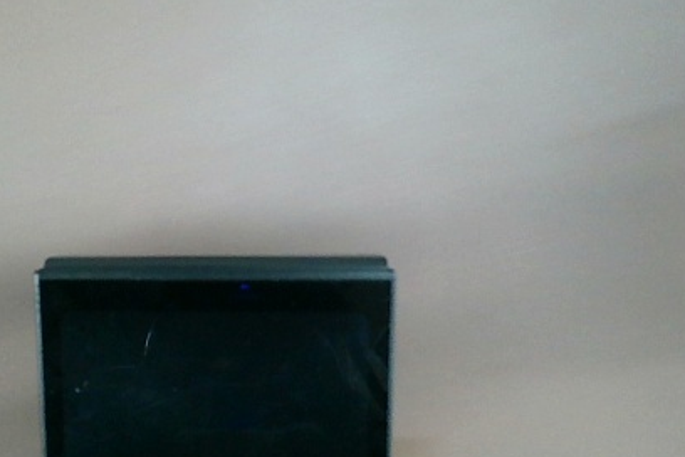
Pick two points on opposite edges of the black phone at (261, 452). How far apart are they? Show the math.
True size ≈ 7.4 cm
Opposite edges: (46, 452), (388, 452)
Size in pixels = 388 − 46 = 342 px
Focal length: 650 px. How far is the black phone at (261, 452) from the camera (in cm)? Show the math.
Depth = focal length × true size ÷ size in pixels = 650 × 7.4 ÷ 342 = 14.1 cm
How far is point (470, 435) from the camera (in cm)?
31.0
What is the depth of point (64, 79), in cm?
28.6
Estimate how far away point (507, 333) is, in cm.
30.3
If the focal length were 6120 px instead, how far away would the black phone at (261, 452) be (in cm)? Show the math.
Depth = focal length × true size ÷ size in pixels = 6120 × 7.4 ÷ 342 = 132.4 cm
